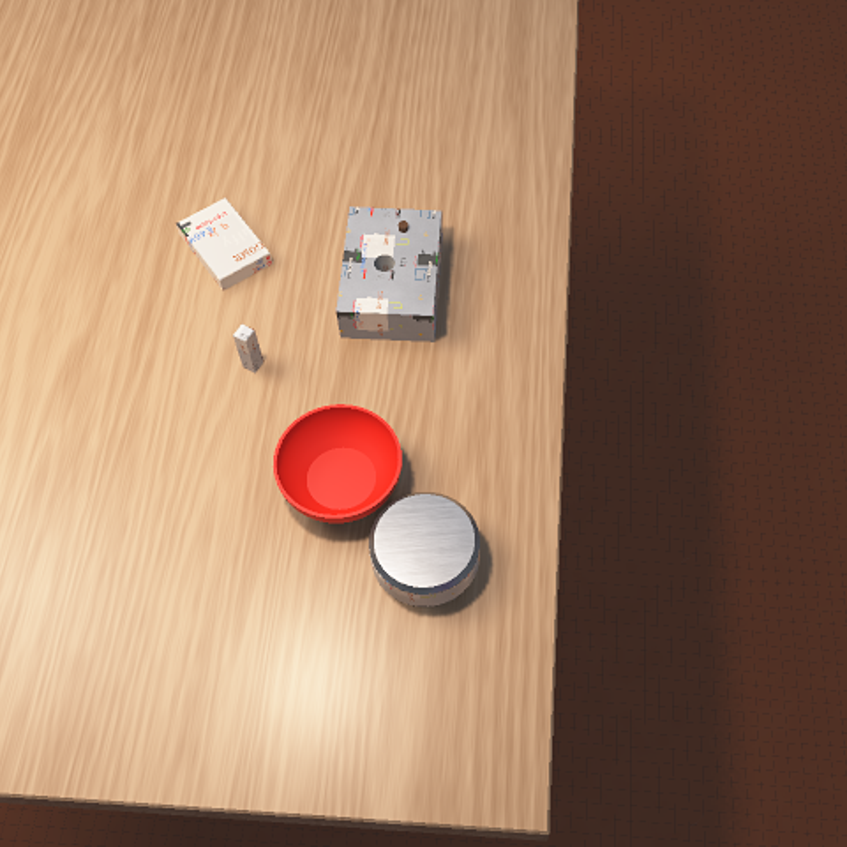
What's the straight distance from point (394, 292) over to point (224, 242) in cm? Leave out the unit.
17.3
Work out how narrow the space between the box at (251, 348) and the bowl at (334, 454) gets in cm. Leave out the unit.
7.9
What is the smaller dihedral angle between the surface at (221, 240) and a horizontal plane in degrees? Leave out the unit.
0
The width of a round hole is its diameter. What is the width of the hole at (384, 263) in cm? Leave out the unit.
1.8
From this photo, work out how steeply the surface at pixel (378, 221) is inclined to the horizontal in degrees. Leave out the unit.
0
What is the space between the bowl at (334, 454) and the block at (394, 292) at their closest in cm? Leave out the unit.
8.8
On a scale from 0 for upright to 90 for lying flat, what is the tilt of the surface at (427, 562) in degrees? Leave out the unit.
90
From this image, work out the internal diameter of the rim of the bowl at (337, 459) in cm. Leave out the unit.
9.6
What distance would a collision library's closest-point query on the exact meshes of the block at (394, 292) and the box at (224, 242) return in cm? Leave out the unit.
7.0
